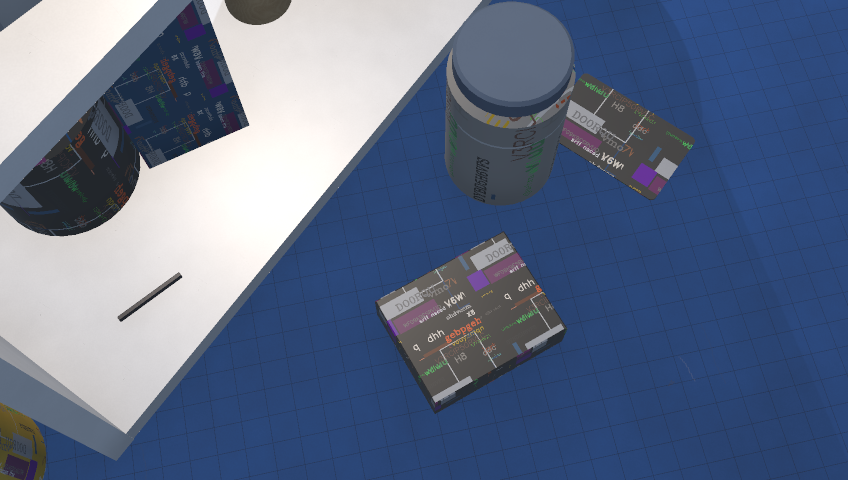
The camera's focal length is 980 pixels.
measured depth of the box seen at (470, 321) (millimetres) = 559
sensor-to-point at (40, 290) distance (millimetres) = 582
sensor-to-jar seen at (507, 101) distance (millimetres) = 498
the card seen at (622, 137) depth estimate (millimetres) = 632
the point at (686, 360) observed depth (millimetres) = 579
